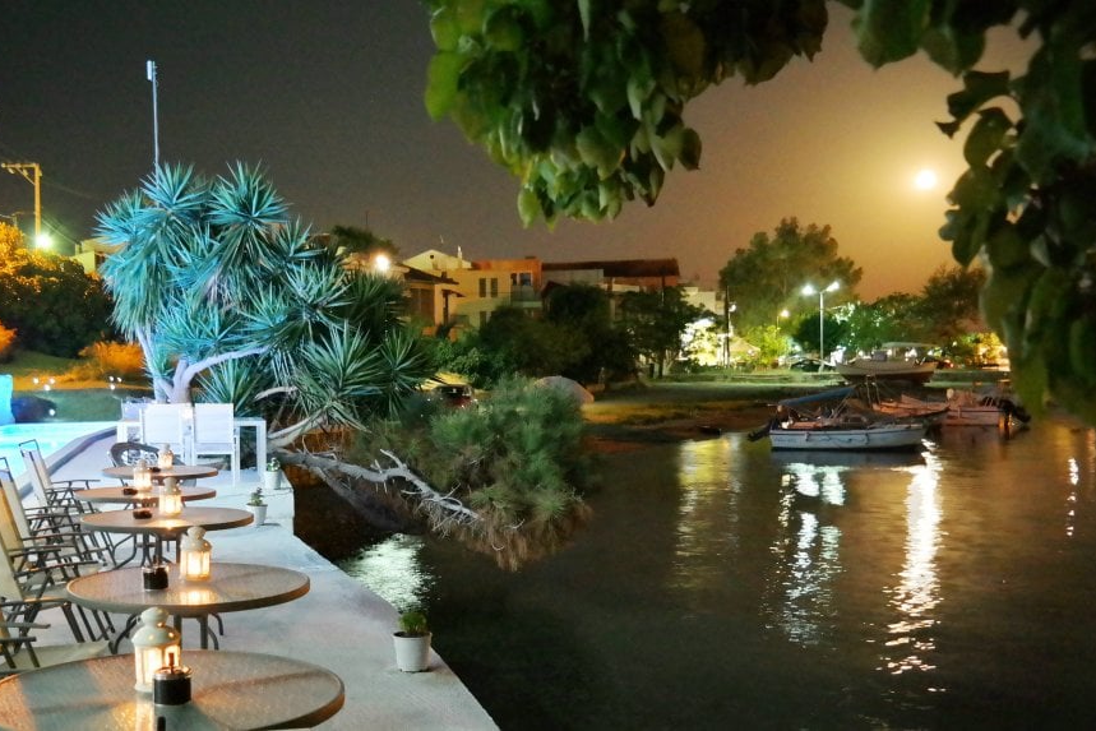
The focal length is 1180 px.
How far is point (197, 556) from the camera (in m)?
4.816
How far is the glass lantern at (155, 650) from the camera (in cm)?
321.3
